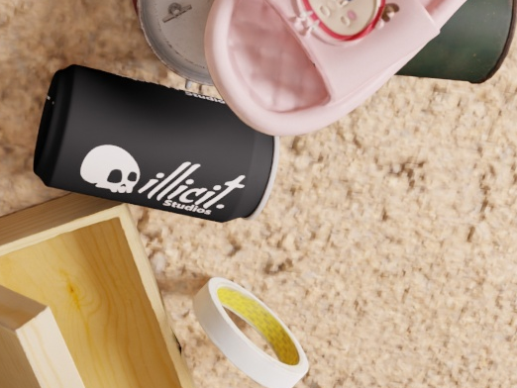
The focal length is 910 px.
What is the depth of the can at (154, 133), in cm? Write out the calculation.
Edge pixels: (38, 123), (274, 176)
True span ≈ 15.7 cm
Span in pixels = √((274 - 38)² + (176 - 123)²) = 242 px
Depth = focal length × true span / span in pixels = 910 × 15.7 / 242 = 59.0 cm
